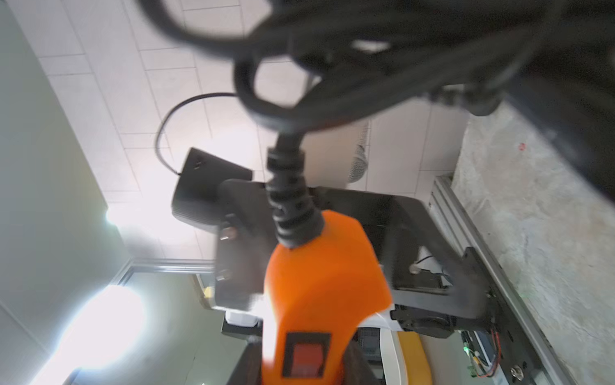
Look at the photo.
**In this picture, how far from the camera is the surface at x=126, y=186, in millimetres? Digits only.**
752

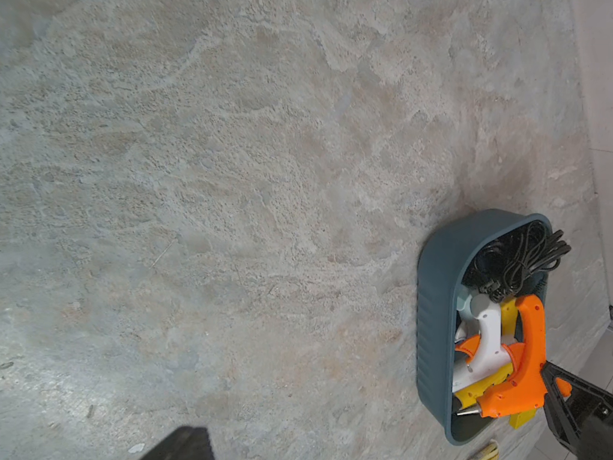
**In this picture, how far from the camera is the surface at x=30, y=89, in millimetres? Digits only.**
230

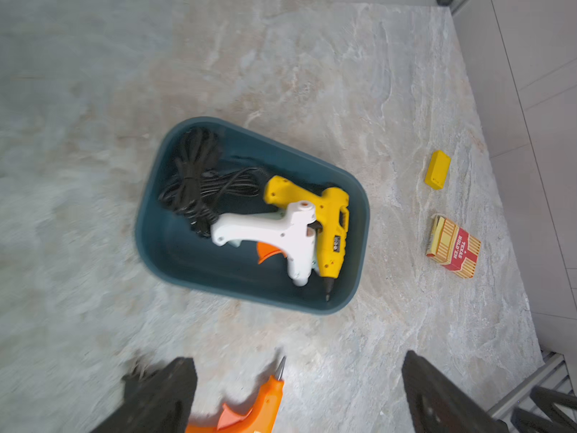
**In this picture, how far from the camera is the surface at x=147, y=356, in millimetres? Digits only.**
265

